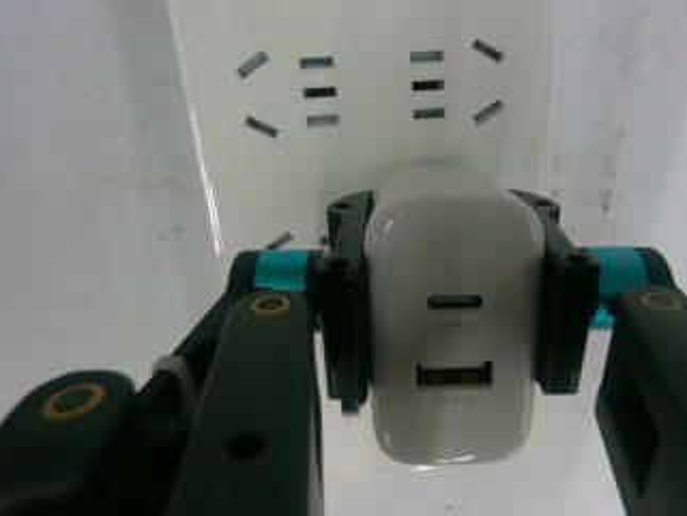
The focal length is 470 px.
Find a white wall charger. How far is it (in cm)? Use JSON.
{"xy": [454, 244], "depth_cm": 8.0}
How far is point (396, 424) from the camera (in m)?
0.092
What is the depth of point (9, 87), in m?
0.128
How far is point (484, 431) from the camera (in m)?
0.093
